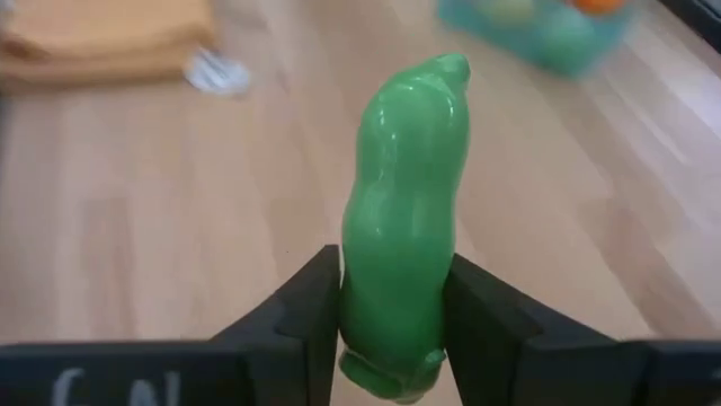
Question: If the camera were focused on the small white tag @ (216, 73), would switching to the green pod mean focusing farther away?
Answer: no

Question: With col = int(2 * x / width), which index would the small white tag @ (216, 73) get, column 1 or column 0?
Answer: column 0

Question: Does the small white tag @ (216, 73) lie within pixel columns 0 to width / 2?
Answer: yes

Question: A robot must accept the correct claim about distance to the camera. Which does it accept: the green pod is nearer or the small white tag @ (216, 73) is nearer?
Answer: the green pod is nearer

